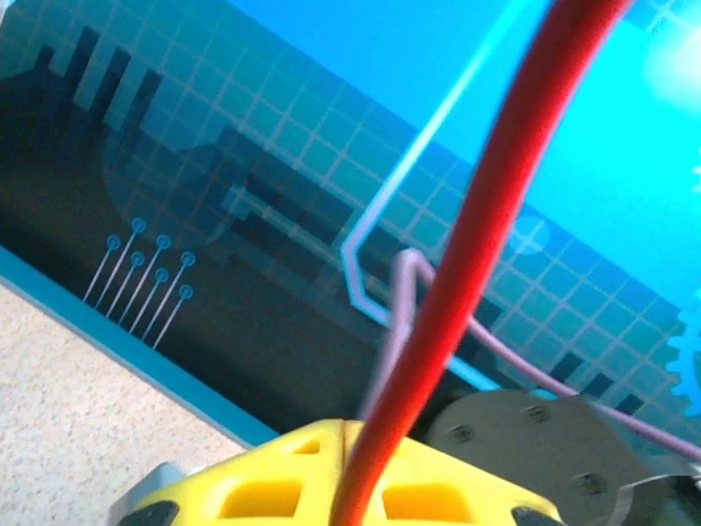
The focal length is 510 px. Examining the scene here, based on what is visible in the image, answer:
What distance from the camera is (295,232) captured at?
596 mm

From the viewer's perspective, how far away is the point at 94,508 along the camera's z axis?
0.43 metres

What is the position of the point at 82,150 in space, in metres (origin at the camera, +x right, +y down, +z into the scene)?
(-0.323, -0.135, 0.605)

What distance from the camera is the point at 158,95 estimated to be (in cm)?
57.4

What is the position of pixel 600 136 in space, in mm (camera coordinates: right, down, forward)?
(252, -128, 521)

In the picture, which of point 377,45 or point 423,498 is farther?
point 377,45

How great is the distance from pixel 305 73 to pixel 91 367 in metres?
0.40

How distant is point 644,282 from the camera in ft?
1.82

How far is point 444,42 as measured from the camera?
0.52 meters

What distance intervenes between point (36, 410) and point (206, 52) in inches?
15.97

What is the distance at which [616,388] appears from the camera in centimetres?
59.2

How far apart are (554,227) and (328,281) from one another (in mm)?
256

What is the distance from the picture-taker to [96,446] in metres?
0.48

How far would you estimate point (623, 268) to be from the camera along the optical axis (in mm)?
554

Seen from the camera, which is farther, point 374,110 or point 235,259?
point 235,259

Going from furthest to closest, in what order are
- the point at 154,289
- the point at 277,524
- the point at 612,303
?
the point at 154,289 > the point at 612,303 > the point at 277,524

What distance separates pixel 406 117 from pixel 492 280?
20.2 cm
